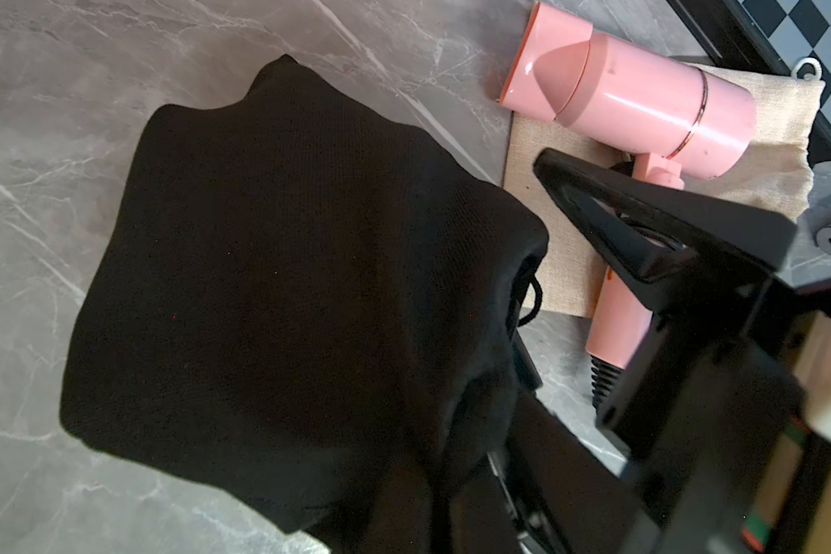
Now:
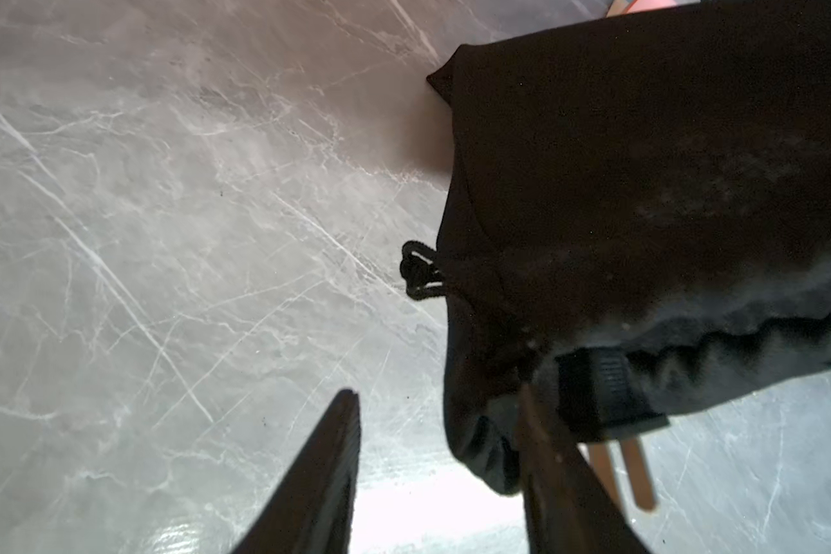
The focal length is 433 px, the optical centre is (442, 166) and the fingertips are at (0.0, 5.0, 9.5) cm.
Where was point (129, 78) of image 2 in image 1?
[96, 126]
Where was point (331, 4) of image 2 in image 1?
[279, 35]
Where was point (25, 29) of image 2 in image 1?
[1, 94]
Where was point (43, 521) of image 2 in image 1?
[46, 532]
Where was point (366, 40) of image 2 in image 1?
[315, 63]
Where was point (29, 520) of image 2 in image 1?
[34, 532]
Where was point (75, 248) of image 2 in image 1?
[59, 284]
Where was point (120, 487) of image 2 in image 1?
[113, 497]
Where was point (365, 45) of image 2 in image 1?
[314, 68]
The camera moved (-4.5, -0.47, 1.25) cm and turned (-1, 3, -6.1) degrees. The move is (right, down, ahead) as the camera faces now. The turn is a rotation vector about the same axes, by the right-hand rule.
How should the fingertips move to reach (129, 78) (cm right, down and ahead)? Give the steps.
Same point in image 1: (96, 126)
Lens distortion: small
Without the rotation = (96, 126) rotated by (1, -3, 6.1) degrees = (63, 77)
Disparity in x = 63 - 129 = -66 px
Pixels from centre = 63 - 442 = -379 px
Depth = (focal length * move right - pixels from centre * move ahead) / disparity = (433 * (-4.5) - (-379) * 1.25) / (-66) = (-1948.5 - (-473.75)) / (-66) = -1474.75 / (-66) = 22.3 cm
Right of the camera ≈ -16.1 cm
Down from the camera ≈ -4.3 cm
Offset = (right, down, depth) - fingertips = (-16.1, -4.3, 22.3) - (0.0, 5.0, 9.5) = (-16.1, -9.3, 12.8) cm
Would the fingertips close on that exact spot? no
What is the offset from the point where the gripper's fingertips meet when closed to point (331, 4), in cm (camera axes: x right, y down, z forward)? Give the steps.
Same point in image 1: (279, 35)
Lens distortion: small
Without the rotation = (279, 35) rotated by (1, -3, 6.1) degrees = (267, 6)
Disparity in x = 267 - 331 = -64 px
Pixels from centre = 267 - 442 = -175 px
Depth = (focal length * move right - pixels from centre * move ahead) / disparity = (433 * (-4.5) - (-175) * 1.25) / (-64) = (-1948.5 - (-218.75)) / (-64) = -1729.75 / (-64) = 27.0 cm
Right of the camera ≈ -6.9 cm
Down from the camera ≈ -9.5 cm
Offset = (right, down, depth) - fingertips = (-6.9, -9.5, 27.0) - (0.0, 5.0, 9.5) = (-6.9, -14.5, 17.5) cm
Would the fingertips close on that exact spot? no
